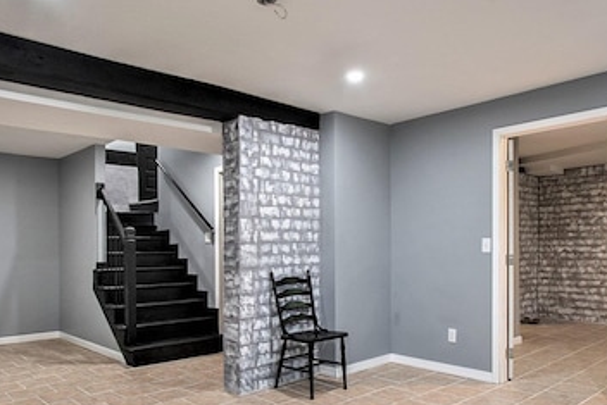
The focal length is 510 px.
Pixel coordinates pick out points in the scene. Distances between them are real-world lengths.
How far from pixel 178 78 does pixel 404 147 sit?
7.73 ft

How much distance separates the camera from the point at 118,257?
5.77 metres

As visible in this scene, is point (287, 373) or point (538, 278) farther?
point (538, 278)

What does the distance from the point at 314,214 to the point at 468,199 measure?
53.8 inches

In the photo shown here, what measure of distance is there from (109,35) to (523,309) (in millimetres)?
7095

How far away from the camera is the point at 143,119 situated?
4.23 meters

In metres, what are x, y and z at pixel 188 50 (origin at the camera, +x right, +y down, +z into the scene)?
(-0.71, -0.93, 3.17)

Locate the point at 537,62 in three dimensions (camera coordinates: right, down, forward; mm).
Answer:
(1571, -934, 3478)

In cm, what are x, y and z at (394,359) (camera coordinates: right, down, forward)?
(90, 156, 499)

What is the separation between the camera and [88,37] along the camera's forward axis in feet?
9.63

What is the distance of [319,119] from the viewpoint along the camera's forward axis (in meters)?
4.77

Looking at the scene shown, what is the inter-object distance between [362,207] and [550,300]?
4.68 meters

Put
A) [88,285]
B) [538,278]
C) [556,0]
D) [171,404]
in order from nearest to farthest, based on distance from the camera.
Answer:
1. [556,0]
2. [171,404]
3. [88,285]
4. [538,278]

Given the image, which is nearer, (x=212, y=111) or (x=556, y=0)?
(x=556, y=0)

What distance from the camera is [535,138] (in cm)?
574

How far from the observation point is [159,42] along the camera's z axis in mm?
3029

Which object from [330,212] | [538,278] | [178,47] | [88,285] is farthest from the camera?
[538,278]

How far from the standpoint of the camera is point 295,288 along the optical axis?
14.5 feet

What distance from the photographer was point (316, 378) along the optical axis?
177 inches

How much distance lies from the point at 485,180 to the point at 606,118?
1003 millimetres

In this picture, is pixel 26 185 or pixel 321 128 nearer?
pixel 321 128

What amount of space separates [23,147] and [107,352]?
102 inches

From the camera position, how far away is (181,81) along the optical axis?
3.69 metres
